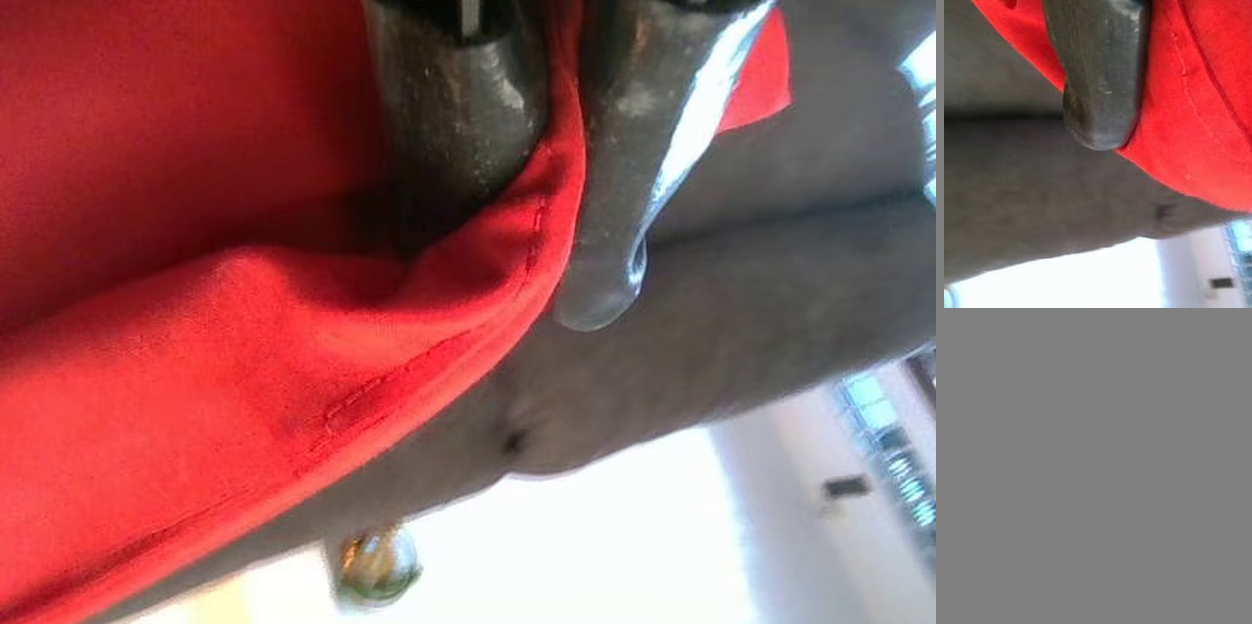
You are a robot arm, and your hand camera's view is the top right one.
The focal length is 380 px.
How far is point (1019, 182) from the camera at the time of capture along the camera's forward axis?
530mm

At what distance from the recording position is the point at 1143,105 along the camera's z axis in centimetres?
7.1

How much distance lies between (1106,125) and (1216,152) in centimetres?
2.3

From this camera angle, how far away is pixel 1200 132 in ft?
0.208

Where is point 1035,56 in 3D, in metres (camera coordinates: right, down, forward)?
(-0.018, -0.027, 0.110)

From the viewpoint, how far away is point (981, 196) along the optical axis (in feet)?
1.661

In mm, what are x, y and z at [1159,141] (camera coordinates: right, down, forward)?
(12, -2, 73)

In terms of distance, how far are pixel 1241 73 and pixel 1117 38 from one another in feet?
0.065

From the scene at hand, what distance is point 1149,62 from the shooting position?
0.063m

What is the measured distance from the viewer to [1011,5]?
0.105 metres

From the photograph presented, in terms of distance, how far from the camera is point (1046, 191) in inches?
21.75

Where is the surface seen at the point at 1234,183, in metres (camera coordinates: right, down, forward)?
(0.025, 0.006, 0.068)

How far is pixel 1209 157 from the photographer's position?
0.066 m

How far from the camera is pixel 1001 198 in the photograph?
0.519m

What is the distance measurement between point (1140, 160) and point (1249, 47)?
3.4cm
